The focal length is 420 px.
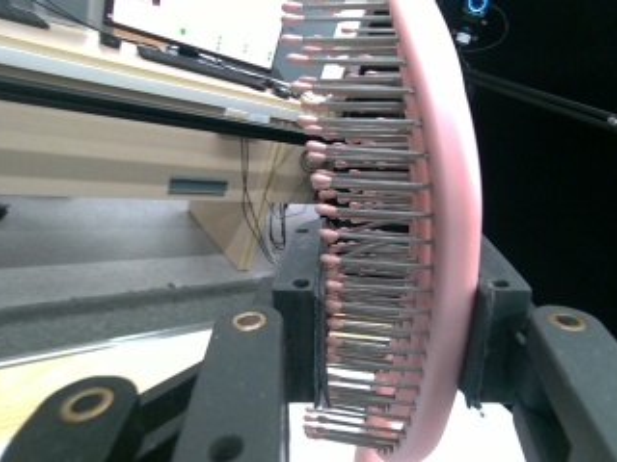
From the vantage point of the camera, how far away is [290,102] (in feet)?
4.979

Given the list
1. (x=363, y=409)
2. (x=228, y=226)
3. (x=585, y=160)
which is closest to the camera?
(x=363, y=409)

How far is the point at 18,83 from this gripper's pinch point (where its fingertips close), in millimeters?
947

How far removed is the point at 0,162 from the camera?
116.0cm

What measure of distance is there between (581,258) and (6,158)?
5.059 ft

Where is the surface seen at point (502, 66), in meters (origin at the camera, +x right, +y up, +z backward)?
(0.578, 0.492, -1.203)

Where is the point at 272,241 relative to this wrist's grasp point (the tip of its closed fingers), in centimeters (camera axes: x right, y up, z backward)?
(-17.6, -4.2, -179.8)

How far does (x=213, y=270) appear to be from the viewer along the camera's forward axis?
5.702 feet

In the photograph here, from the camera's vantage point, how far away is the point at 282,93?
5.123 ft

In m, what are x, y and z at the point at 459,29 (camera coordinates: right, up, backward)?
(0.487, 0.648, -1.305)

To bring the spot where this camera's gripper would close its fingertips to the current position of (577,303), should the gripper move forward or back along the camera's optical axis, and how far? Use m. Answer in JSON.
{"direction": "forward", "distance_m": 0.943}

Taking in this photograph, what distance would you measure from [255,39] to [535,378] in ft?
5.796

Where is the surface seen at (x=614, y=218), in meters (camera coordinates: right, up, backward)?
(0.746, 0.031, -0.965)

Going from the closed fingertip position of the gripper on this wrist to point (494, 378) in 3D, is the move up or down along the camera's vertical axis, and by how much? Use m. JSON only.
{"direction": "down", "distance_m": 0.022}

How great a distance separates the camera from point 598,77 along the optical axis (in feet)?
3.239

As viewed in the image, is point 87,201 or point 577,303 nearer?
point 577,303

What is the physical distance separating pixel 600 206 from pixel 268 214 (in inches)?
46.76

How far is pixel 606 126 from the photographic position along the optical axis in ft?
3.123

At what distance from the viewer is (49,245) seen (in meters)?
1.569

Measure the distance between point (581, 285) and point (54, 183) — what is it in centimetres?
149.2

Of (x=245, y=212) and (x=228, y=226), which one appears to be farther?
(x=228, y=226)

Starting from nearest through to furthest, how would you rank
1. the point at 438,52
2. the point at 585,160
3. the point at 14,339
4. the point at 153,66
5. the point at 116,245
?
the point at 438,52
the point at 585,160
the point at 14,339
the point at 153,66
the point at 116,245

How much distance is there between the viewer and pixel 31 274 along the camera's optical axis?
140.7 cm

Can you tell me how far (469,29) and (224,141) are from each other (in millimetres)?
886

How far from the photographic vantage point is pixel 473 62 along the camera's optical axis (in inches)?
50.60

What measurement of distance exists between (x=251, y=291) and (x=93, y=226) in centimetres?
71.0

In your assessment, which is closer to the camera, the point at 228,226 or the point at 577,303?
the point at 577,303
